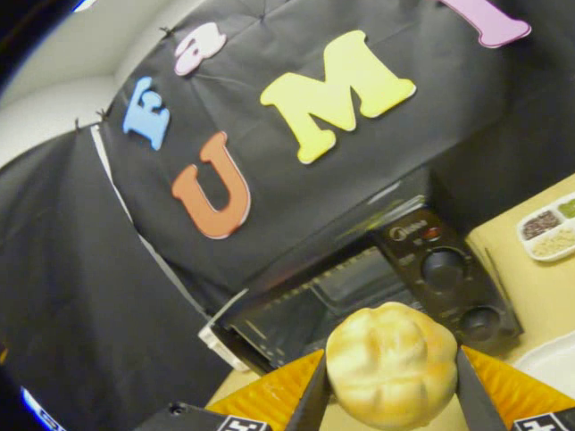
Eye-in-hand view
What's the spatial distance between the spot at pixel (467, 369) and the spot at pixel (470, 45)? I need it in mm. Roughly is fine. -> Roughly 777 mm.
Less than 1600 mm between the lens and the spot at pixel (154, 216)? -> Yes.
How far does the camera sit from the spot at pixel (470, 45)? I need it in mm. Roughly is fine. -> Roughly 494 mm.
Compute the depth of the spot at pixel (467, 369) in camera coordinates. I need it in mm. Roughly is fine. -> Roughly 94 mm.
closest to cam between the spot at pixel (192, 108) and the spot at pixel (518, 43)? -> The spot at pixel (518, 43).
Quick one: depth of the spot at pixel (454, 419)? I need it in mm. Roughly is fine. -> Roughly 176 mm.
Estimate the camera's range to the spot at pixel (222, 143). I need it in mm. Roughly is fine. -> Roughly 880 mm.
